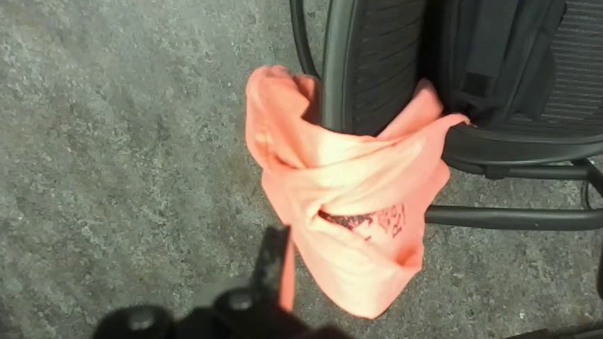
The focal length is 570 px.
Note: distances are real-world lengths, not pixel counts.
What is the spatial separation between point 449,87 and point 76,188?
122.4 centimetres

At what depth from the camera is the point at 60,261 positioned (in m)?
1.628

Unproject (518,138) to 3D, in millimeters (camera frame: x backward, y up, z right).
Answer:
(-912, 51, 354)

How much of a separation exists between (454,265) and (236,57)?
0.855 m

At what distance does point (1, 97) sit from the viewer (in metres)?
1.424

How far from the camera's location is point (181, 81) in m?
1.405

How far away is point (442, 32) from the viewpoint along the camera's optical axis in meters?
0.539

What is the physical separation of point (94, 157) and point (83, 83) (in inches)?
7.74

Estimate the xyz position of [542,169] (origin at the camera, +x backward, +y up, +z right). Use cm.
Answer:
(-100.4, 0.0, 43.4)

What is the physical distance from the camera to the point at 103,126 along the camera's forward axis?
145.6 cm

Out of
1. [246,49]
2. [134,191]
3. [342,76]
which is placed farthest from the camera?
[134,191]

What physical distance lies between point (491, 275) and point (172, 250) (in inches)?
36.56

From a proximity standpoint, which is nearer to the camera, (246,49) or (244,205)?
(246,49)

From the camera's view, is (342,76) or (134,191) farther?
(134,191)

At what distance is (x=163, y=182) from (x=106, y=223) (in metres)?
0.207

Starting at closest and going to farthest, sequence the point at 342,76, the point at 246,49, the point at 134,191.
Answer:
the point at 342,76 → the point at 246,49 → the point at 134,191

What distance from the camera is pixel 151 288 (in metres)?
1.668

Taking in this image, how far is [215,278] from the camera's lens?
165.6cm

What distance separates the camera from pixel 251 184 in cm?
152.5

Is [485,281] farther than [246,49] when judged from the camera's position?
Yes

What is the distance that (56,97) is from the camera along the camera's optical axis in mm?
1423

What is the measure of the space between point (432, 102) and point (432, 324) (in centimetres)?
131.8

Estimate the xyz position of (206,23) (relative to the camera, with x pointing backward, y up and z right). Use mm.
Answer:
(-1347, 341, -221)
